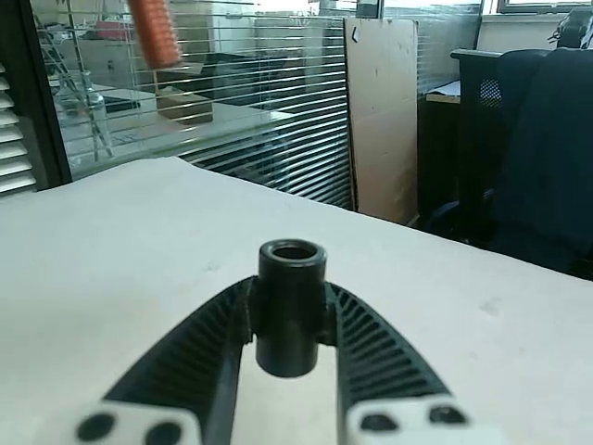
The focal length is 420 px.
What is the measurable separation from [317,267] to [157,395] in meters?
0.060

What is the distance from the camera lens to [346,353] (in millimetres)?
102

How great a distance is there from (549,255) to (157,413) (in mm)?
652

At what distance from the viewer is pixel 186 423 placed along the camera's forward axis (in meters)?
0.075

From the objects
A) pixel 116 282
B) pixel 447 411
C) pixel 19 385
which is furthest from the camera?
pixel 116 282

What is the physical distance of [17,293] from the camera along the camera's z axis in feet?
1.287

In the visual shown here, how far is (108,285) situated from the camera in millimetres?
406

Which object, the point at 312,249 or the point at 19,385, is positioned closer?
the point at 312,249

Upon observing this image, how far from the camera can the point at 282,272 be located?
0.129 metres

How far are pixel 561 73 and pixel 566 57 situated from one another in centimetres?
2.1

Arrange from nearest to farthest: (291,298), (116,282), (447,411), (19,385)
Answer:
(447,411) < (291,298) < (19,385) < (116,282)

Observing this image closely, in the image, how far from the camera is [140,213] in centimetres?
55.4

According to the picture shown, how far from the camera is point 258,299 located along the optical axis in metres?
0.135

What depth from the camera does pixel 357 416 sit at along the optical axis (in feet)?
0.260

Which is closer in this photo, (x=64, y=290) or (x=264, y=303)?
(x=264, y=303)

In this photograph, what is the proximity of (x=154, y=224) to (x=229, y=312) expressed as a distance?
0.438m

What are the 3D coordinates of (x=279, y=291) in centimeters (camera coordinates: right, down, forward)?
(-0.8, 2.2, 13.0)

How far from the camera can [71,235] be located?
499 mm

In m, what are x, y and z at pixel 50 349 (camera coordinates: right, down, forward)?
(-0.199, 0.099, 0.327)

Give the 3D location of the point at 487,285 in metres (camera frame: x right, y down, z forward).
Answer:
(0.172, 0.059, 0.395)

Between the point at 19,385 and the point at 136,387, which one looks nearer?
the point at 136,387

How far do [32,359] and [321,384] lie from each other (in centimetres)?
21.9

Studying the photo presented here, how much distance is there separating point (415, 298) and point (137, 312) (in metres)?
0.247
